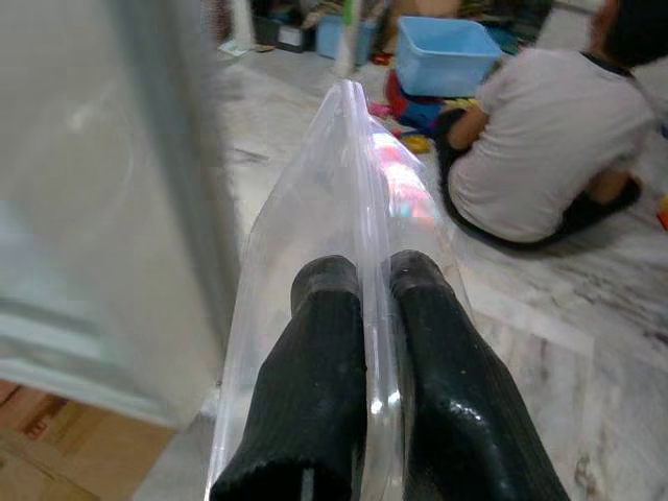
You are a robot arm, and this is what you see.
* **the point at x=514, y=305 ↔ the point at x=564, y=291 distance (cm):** 15.2
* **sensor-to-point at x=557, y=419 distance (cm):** 85.0
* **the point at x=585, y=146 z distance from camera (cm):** 87.3
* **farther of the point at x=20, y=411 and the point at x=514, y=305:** point at x=514, y=305
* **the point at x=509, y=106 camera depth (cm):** 89.0
